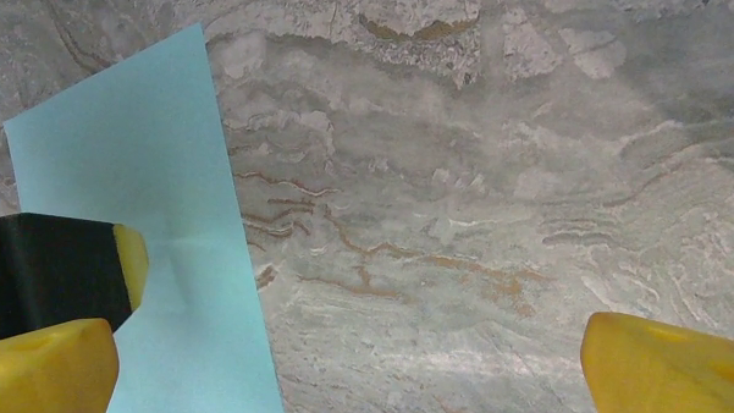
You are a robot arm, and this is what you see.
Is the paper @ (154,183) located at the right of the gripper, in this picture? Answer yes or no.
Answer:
no
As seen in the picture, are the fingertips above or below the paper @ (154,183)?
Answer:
below
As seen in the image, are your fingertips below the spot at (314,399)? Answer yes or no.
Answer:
no
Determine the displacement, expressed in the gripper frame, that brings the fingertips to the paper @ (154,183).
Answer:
left by 9.2 cm, down by 3.7 cm, forward by 13.3 cm
